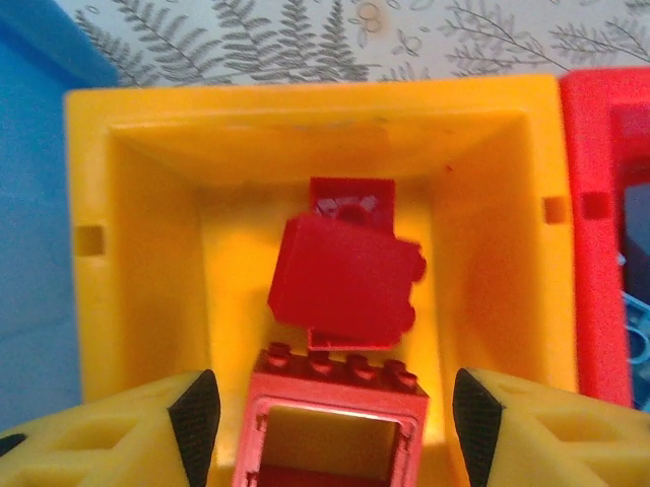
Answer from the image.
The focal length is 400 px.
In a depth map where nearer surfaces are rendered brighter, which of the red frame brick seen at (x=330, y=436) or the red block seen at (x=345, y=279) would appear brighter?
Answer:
The red block.
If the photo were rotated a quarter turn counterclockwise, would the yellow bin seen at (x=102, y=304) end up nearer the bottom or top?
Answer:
Bottom.
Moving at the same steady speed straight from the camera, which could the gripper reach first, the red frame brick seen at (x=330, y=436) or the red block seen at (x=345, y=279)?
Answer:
The red block.
